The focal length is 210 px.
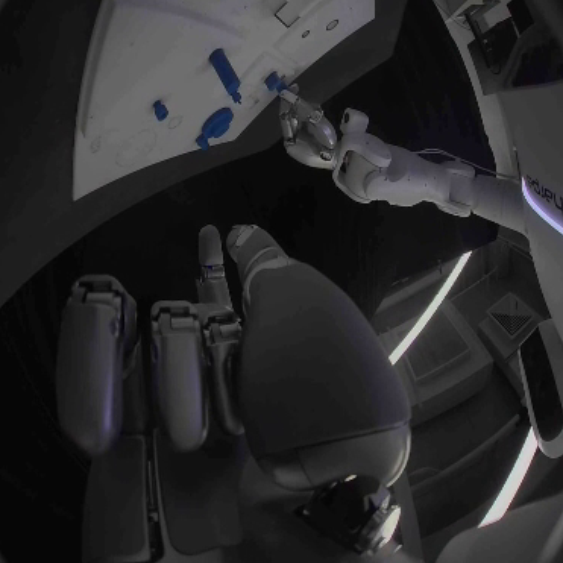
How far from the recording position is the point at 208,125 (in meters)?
0.263

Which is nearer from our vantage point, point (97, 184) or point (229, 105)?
point (97, 184)

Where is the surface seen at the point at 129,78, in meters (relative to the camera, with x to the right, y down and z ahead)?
(-0.108, -0.123, 0.095)

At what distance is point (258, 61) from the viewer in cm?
19.3

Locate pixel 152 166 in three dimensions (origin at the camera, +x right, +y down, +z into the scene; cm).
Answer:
(-20.1, -14.9, 26.4)

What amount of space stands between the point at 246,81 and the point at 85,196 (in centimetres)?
24.1

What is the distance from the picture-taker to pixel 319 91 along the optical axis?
1.543 feet

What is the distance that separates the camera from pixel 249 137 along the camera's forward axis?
19.63 inches

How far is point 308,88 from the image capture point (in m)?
0.410

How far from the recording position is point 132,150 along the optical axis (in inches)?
7.22

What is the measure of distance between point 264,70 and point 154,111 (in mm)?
153

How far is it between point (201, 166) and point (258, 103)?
0.649 ft

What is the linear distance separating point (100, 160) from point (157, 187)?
0.220m

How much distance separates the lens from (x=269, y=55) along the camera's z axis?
0.625 ft

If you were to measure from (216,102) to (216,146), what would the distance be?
177mm

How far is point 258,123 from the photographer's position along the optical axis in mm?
440

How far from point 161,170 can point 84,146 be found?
210 mm

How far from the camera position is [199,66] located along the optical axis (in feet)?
0.463

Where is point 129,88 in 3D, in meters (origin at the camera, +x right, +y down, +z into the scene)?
(-0.114, -0.123, 0.104)
